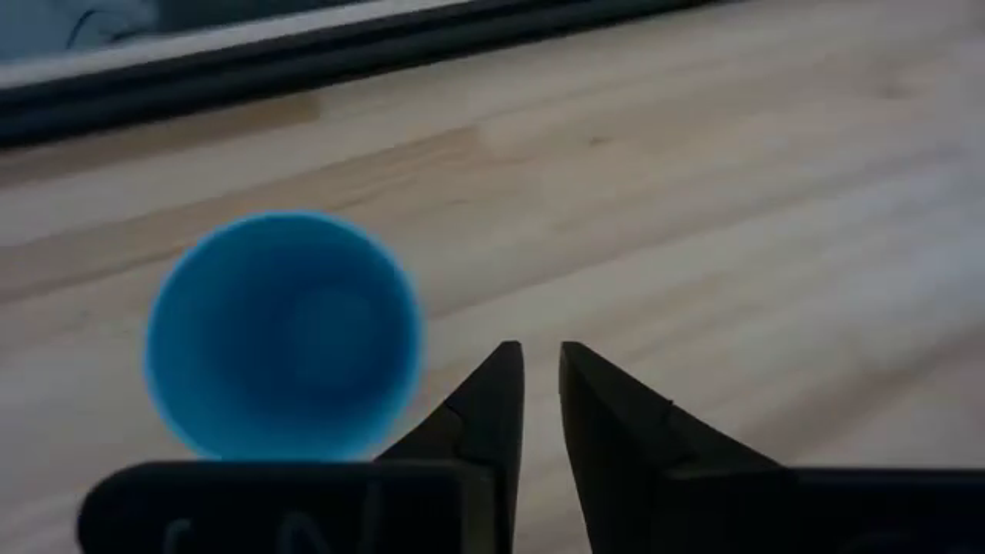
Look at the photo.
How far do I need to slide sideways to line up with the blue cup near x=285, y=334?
Left 10.9 centimetres.

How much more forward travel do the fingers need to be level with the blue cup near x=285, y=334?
11.4 centimetres.

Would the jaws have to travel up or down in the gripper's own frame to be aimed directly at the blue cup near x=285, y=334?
Down.

